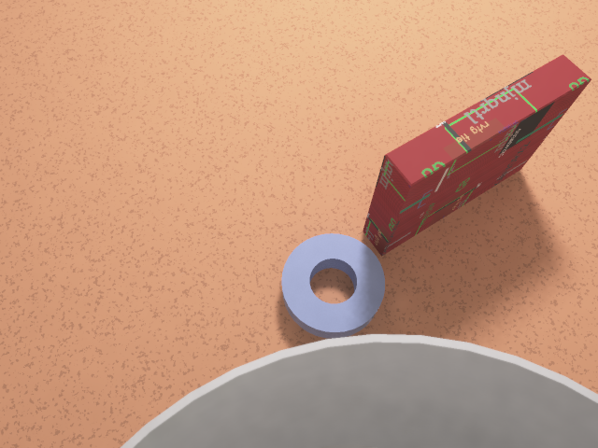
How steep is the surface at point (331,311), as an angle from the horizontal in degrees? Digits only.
0
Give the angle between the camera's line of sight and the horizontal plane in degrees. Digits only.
65
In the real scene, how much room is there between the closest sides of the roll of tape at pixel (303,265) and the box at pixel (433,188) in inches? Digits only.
0.4
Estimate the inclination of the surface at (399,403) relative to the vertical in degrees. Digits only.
13
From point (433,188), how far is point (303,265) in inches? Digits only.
4.0
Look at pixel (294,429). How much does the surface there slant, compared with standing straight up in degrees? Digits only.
19
